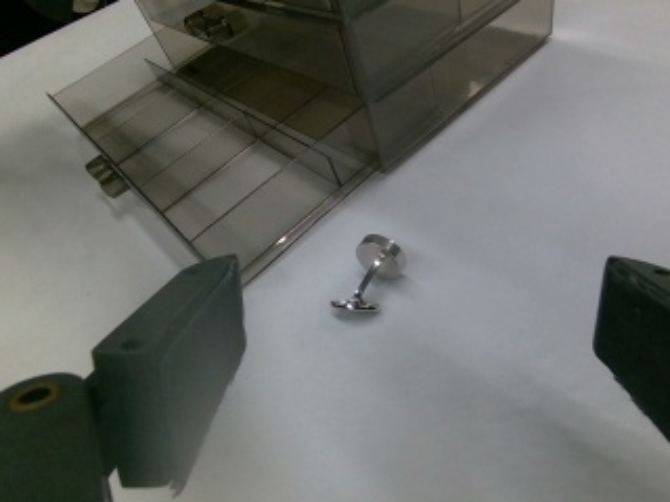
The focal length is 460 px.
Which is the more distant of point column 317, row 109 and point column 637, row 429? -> point column 317, row 109
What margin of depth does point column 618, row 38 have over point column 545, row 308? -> 7.9 centimetres
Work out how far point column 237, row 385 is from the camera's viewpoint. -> 15.7 centimetres
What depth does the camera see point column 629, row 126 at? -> 17.9 centimetres
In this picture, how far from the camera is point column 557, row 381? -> 12.4 centimetres
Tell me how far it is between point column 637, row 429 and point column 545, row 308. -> 4.2 centimetres
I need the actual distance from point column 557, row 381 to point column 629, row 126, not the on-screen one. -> 12.1 centimetres
